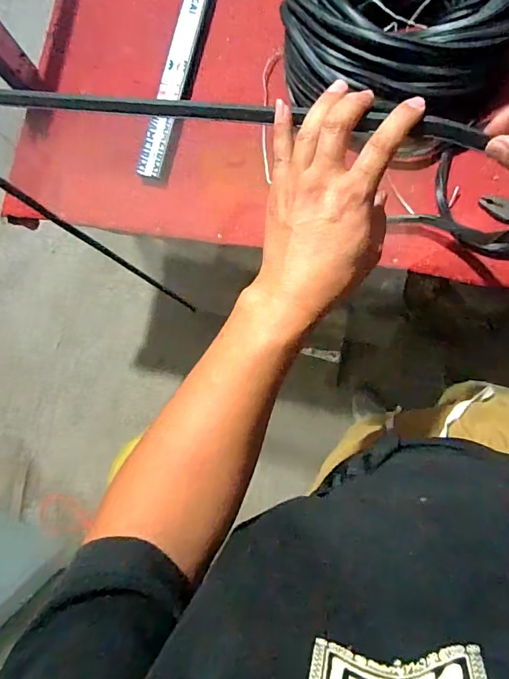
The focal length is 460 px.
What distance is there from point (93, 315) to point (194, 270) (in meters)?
0.433

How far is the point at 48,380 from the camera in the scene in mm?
1908

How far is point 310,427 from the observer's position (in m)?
1.486

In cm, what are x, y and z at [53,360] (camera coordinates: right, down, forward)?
(-80.8, 7.6, 192.0)

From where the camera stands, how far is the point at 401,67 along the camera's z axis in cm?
56.5

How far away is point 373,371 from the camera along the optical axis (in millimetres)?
1439

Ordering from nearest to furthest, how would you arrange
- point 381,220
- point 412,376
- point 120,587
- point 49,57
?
point 120,587, point 381,220, point 49,57, point 412,376

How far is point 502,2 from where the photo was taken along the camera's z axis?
56.0cm

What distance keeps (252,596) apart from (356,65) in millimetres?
639

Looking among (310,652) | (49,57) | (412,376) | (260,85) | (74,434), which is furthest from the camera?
(74,434)

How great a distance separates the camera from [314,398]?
148.3 centimetres

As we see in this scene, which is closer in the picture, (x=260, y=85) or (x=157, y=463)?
(x=157, y=463)

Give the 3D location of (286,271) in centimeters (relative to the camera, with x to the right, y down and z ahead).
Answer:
(2.6, -5.4, 35.7)

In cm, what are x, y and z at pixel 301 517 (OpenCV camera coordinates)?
(3.9, 14.3, 39.0)

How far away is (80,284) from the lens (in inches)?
73.32

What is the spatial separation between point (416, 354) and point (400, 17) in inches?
36.75

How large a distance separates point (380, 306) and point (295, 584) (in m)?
1.166

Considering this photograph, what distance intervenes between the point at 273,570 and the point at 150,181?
0.681 meters

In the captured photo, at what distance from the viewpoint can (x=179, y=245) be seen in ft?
5.883

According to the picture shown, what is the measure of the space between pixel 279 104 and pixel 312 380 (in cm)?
117.5

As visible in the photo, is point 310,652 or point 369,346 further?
point 369,346

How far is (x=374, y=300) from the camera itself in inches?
54.37

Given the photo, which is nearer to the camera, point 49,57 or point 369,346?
point 49,57
